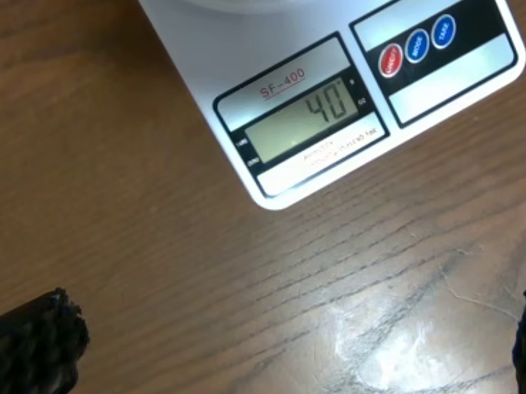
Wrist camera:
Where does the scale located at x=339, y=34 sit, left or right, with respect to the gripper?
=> Right, I think.
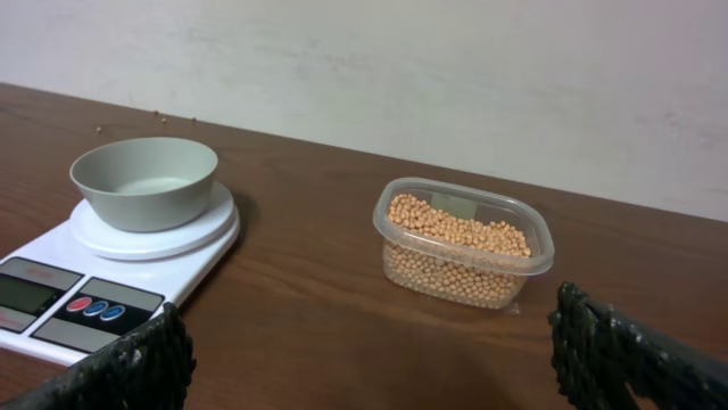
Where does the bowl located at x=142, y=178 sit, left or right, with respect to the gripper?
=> Left, I think.
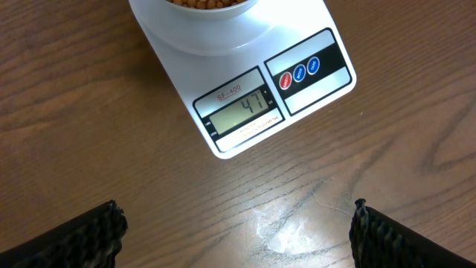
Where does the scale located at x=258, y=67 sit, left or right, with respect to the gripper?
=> Right, I think.
